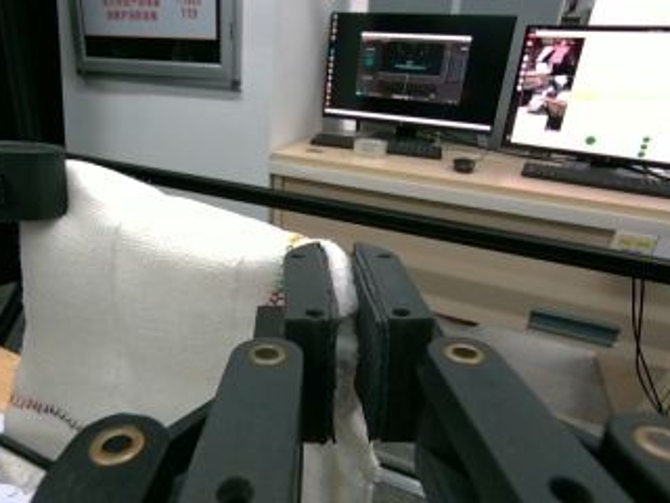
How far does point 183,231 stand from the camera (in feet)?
0.47

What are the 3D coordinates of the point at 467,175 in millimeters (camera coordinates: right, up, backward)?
(366, 213, -1301)

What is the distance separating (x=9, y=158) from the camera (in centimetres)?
13.6

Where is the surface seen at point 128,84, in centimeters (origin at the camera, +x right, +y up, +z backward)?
(-68.2, 55.1, -144.6)

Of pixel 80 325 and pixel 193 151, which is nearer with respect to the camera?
pixel 80 325

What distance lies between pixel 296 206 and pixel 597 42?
3.226ft

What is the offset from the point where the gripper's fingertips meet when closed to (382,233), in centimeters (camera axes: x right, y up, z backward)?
(14.0, 6.0, -128.0)

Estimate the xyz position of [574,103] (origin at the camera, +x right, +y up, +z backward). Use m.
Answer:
(0.699, 0.433, -1.391)

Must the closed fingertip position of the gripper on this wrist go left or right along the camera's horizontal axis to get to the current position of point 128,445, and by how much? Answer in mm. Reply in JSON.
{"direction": "left", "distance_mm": 24}

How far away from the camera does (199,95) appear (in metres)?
1.38

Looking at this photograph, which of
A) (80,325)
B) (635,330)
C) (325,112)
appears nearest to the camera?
(80,325)

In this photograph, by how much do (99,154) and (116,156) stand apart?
7.8 cm

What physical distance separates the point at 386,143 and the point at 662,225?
28.67 inches

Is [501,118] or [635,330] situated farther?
[501,118]

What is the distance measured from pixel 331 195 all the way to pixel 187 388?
4.060 feet

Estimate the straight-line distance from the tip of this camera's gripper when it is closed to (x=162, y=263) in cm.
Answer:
6.2

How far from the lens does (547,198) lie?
1187 millimetres

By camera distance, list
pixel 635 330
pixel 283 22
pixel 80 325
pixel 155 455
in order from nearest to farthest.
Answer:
pixel 155 455
pixel 80 325
pixel 635 330
pixel 283 22

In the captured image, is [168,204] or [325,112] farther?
[325,112]

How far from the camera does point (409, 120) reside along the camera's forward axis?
5.341ft

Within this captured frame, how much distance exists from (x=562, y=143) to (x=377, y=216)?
783 millimetres

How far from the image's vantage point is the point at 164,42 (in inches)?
53.21

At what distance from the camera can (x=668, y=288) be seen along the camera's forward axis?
116.5 centimetres

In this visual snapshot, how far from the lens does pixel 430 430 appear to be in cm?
7.5

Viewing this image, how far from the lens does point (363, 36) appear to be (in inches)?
62.17

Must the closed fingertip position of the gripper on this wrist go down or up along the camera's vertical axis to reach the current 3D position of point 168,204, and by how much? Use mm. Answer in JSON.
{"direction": "up", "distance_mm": 23}

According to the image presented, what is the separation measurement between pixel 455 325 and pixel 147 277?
1.93 meters
